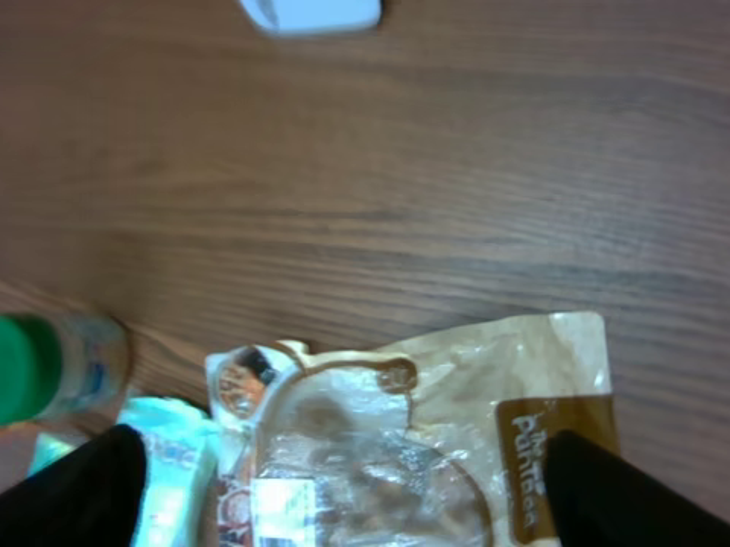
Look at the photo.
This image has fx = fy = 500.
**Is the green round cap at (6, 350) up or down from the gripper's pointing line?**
Move down.

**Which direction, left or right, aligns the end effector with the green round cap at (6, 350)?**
Left for the green round cap at (6, 350).

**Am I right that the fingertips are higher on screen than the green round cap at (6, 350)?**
No.

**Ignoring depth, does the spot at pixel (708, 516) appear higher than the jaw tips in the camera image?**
No.

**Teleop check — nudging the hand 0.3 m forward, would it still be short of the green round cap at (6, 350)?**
no

